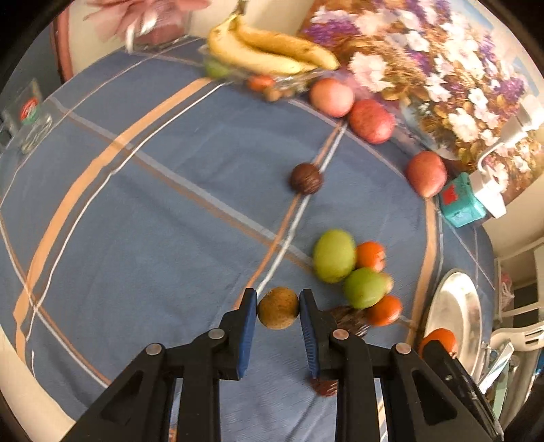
### If each half of the frame held a separate inventory, which half's inventory, left or right, would contain the tangerine at pixel (371, 254)?
Right

### Which of the small round brown fruit at pixel (306, 180) or the tangerine at pixel (371, 254) survives longer if the picture is cropped upward from its bottom?
The small round brown fruit

